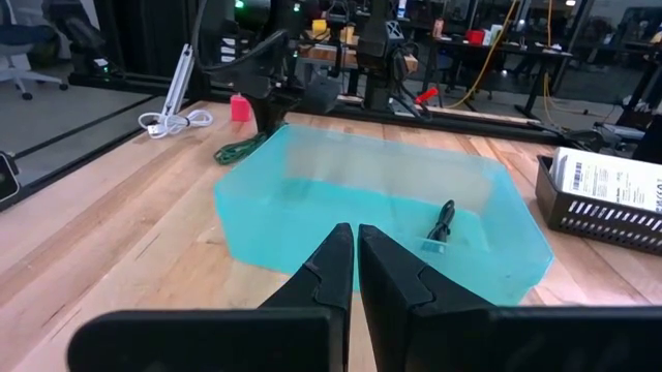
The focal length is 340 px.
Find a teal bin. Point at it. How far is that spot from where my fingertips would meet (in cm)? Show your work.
Where the fingertips would meet: pixel (362, 241), depth ≈ 10.9 cm
Teal bin: pixel (323, 179), depth ≈ 43.5 cm
Ahead = object depth - fingertip depth = 43.5 - 10.9 = 32.6 cm
Right of the fingertips ≈ -1.8 cm
Down from the fingertips ≈ -2.4 cm
Distance = sqrt(ahead^2 + right^2 + down^2) = sqrt(32.6^2 + (-1.8)^2 + (-2.4)^2) = 32.7 cm
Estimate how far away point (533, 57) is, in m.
3.593
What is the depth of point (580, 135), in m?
0.634
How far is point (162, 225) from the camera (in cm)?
31.9
